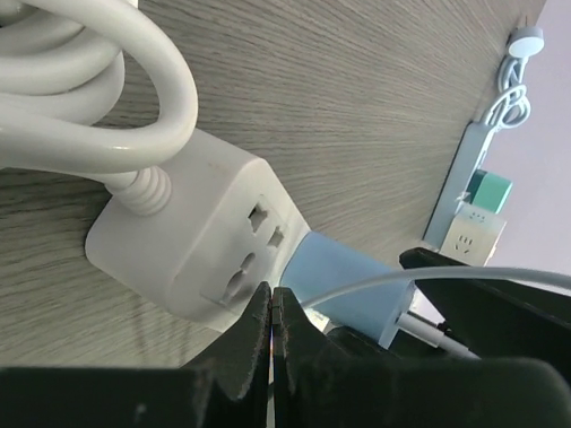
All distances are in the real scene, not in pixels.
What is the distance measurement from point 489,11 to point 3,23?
41.5 centimetres

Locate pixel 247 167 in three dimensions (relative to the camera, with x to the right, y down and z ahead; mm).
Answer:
(-10, -12, 115)

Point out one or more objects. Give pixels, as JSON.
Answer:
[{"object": "thick cord", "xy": [57, 62]}]

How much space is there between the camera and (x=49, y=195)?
10.5 cm

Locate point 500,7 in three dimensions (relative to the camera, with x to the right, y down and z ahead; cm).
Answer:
(20.1, -19.3, 42.1)

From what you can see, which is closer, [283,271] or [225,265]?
[225,265]

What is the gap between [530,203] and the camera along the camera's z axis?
0.733m

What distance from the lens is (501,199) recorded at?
53.6cm

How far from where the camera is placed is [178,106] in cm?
8.3

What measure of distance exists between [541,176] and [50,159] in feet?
2.608

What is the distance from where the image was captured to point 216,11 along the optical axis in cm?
12.6

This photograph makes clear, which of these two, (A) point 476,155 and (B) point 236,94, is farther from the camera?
(A) point 476,155

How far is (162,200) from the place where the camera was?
0.109 metres

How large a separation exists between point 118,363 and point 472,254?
51.1 centimetres

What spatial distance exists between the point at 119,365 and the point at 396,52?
0.211 m

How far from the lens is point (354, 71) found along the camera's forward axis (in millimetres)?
217

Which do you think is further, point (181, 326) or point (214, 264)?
point (181, 326)

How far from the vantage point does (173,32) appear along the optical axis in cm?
11.7
